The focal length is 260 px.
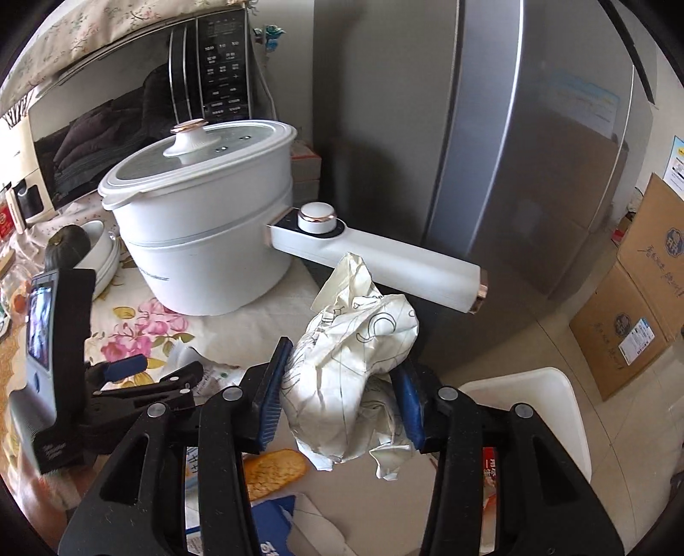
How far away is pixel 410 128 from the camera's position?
0.878 ft

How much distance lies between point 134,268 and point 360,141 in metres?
0.438

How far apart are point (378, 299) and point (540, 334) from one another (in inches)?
32.02

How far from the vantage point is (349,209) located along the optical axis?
53.4cm

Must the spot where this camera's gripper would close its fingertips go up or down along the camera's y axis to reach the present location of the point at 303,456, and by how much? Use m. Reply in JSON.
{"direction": "down", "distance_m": 0.103}

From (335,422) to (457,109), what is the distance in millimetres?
259

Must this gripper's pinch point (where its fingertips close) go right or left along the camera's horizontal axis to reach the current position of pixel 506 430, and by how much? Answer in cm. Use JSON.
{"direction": "right", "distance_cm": 4.9}

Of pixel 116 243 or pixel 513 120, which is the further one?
pixel 116 243

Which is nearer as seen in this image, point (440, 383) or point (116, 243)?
point (440, 383)

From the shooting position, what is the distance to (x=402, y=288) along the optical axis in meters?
0.227

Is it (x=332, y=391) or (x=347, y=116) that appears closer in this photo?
(x=332, y=391)

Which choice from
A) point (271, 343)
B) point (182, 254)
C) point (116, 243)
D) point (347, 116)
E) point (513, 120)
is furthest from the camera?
point (347, 116)

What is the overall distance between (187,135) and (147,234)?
116 millimetres

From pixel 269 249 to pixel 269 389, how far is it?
0.207 metres

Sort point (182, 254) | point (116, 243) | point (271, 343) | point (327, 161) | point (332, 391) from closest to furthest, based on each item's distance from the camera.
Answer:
1. point (332, 391)
2. point (182, 254)
3. point (271, 343)
4. point (116, 243)
5. point (327, 161)

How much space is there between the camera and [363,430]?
0.091m

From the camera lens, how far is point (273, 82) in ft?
1.762

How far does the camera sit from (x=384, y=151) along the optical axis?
33.9cm

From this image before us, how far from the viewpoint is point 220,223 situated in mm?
210

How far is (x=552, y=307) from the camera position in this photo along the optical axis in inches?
25.54

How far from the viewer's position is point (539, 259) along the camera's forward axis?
322mm

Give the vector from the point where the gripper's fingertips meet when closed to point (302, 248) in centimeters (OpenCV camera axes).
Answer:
(-3.8, -6.5, 11.1)

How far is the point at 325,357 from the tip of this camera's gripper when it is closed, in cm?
4.4

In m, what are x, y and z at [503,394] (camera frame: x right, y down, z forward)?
(0.233, 0.165, 0.301)

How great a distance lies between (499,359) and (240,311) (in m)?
0.628

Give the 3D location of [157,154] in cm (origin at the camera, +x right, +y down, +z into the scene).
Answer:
(-21.4, -14.5, 22.4)

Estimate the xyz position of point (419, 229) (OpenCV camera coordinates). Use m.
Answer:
(0.096, -0.061, 0.313)
